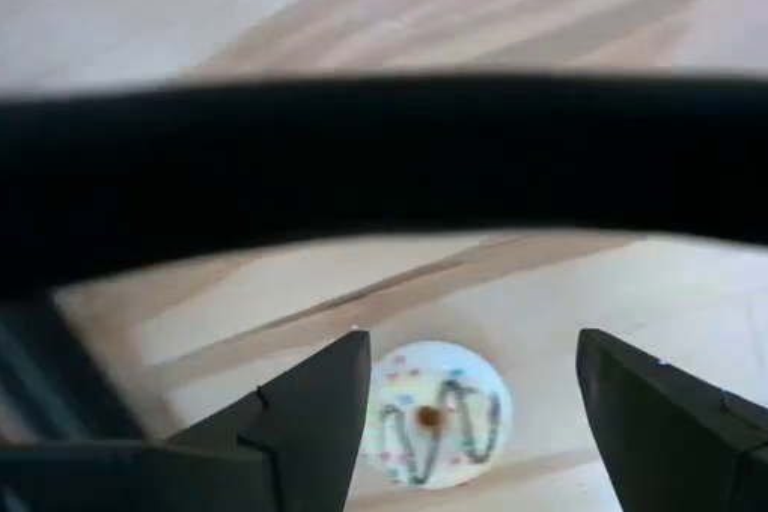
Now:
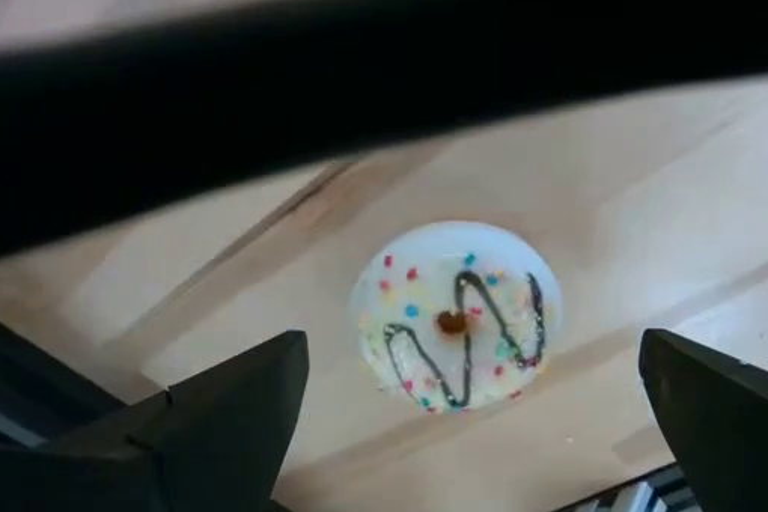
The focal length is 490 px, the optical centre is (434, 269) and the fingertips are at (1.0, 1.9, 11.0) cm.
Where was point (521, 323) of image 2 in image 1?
[480, 426]
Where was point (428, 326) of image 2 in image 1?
[413, 414]
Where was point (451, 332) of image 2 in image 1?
[426, 424]
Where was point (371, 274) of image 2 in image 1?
[383, 366]
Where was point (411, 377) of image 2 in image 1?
[390, 450]
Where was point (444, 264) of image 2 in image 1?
[438, 371]
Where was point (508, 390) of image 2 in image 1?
[458, 479]
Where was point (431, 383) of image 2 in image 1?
[403, 459]
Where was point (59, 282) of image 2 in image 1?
[138, 310]
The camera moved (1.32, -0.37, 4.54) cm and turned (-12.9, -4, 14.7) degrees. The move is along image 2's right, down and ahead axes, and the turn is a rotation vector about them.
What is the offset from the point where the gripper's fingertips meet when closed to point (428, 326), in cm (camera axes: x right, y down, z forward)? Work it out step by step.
Match in image 1: (413, 414)
Lens distortion: small
Corrected for the turn = (413, 414) rotated by (12.9, 4, -14.7) degrees = (469, 297)
Parallax in x = 469 − 428 = 41 px
Pixels from centre = 469 − 434 = 35 px
Depth = (focal length × move right − pixels from centre × move ahead) ÷ parallax = (490 × 1.32 − 35 × 4.54) ÷ 41 = (646.8 − 158.9) ÷ 41 = 487.9 ÷ 41 = 11.9 cm
Right of the camera = (x − centre x) × depth ÷ focal length = (428 − 434) × 11.9 ÷ 490 = -0.1 cm
Down from the camera = (y − centre y) × depth ÷ focal length = (326 − 269) × 11.9 ÷ 490 = 1.4 cm
Offset = (right, down, depth) − fingertips = (-0.1, 1.4, 11.9) − (1.0, 1.9, 11.0) = (-1.1, -0.5, 0.9) cm
Between the fingers? maybe
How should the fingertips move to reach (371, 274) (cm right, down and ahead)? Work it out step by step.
Match in image 1: (383, 366)
Lens distortion: small
Corrected for the turn = (383, 366) rotated by (12.9, 4, -14.7) degrees = (430, 261)
Parallax in x = 430 − 371 = 59 px
Pixels from centre = 430 − 434 = -4 px
Depth = (focal length × move right − pixels from centre × move ahead) ÷ parallax = (490 × 1.32 − (-4) × 4.54) ÷ 59 = (646.8 − (-18.16)) ÷ 59 = 664.96 ÷ 59 = 11.3 cm
Right of the camera = (x − centre x) × depth ÷ focal length = (371 − 434) × 11.3 ÷ 490 = -1.5 cm
Down from the camera = (y − centre y) × depth ÷ focal length = (274 − 269) × 11.3 ÷ 490 = 0.1 cm
Offset = (right, down, depth) − fingertips = (-1.5, 0.1, 11.3) − (1.0, 1.9, 11.0) = (-2.5, -1.8, 0.3) cm
Between the fingers? maybe
